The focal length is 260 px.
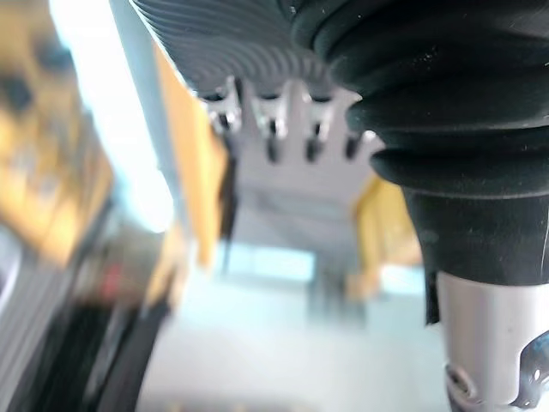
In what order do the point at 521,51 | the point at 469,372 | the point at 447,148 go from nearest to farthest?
the point at 521,51, the point at 447,148, the point at 469,372

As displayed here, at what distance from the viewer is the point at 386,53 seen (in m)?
0.06

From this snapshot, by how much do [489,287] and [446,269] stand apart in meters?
0.01

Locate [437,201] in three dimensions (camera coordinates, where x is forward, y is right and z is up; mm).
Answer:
(79, 47, 4)

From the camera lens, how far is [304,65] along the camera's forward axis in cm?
8.4

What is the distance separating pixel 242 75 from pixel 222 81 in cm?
1.2

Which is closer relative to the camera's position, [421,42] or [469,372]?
[421,42]

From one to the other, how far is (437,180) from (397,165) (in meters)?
0.01

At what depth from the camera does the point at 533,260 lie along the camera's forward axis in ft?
0.22

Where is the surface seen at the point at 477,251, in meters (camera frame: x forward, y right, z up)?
(0.076, 0.057, -0.011)

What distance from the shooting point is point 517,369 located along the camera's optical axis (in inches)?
3.34

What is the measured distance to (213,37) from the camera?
0.244 ft

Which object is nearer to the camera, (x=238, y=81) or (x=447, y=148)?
(x=447, y=148)

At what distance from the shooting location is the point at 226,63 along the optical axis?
0.09 m

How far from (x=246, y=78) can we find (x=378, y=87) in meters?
0.05

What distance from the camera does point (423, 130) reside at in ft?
0.21

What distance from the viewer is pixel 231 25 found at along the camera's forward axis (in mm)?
70

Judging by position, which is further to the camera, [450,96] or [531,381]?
[531,381]

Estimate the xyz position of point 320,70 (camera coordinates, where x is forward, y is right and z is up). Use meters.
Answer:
(0.087, 0.013, 0.048)

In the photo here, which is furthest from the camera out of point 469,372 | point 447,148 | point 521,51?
point 469,372

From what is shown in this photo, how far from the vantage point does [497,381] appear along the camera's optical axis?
9.0 centimetres
